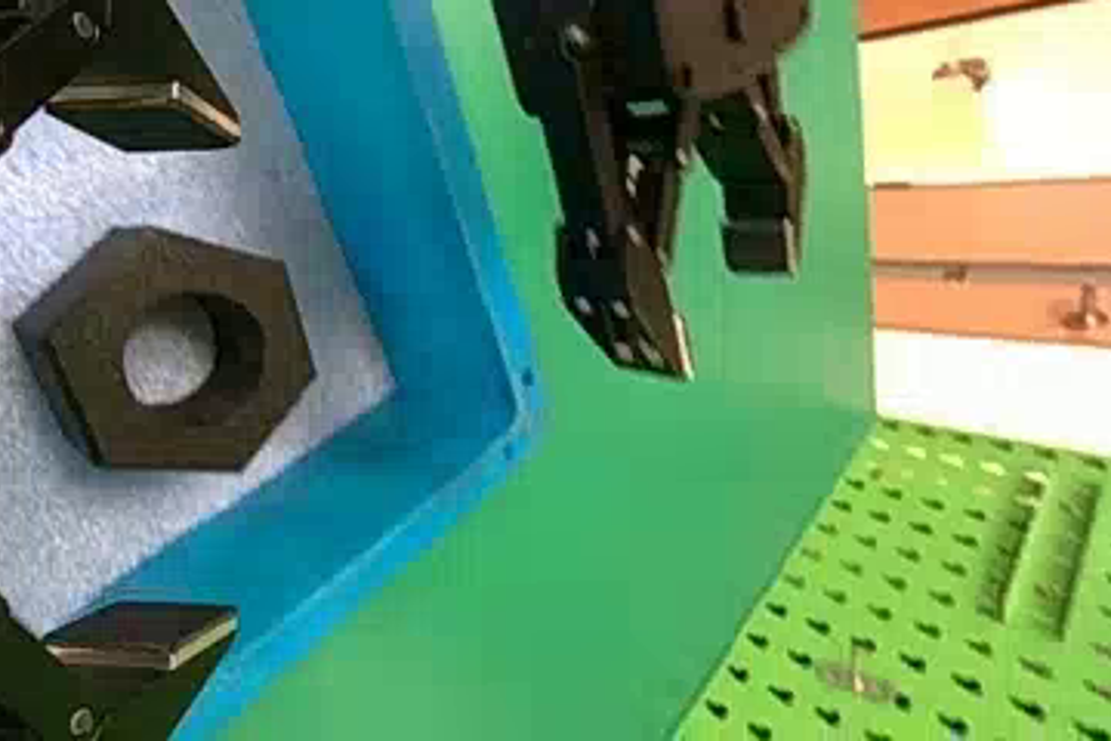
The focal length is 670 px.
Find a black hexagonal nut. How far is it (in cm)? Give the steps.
Pixel: (146, 267)
Edges: (165, 233), (165, 467)
Size in pixels = 467 - 233 = 234 px
True size ≈ 8.5 cm
Depth = focal length * true size / size in pixels = 670 * 8.5 / 234 = 24.3 cm
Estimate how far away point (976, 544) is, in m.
0.795
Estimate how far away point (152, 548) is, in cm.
28.3
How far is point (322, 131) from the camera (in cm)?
30.4
